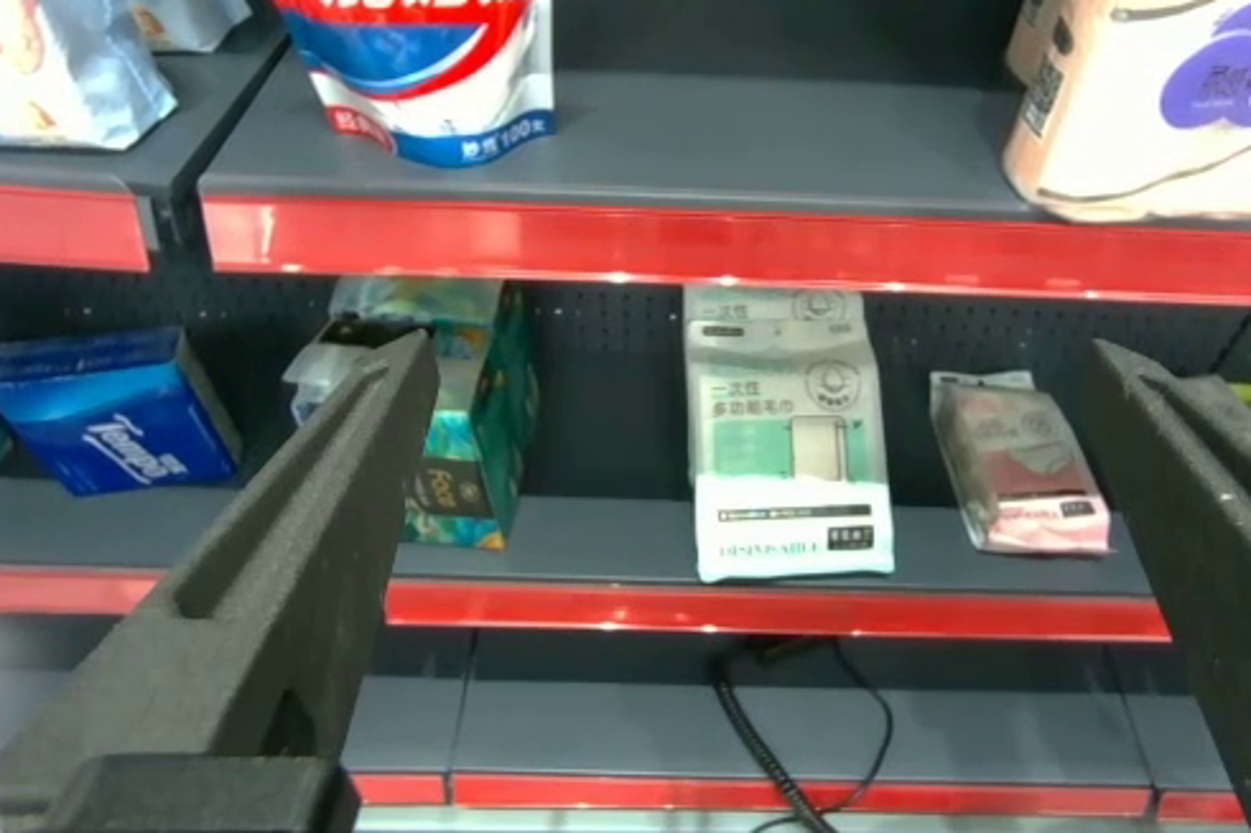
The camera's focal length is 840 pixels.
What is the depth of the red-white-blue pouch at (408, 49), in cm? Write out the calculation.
Physical size ≈ 12.5 cm
Edge pixels: (299, 49), (549, 49)
Size in the image = 549 - 299 = 250 px
Distance from the camera = focal length * physical size / size in the image = 840 * 12.5 / 250 = 42.0 cm
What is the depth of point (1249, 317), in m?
0.839
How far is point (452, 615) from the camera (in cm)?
69.7
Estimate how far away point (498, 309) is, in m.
0.676
